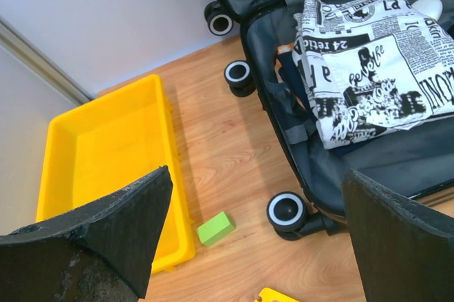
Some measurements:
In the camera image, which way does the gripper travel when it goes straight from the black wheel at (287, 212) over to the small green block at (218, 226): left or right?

Left

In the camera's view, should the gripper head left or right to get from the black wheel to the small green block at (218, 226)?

Left

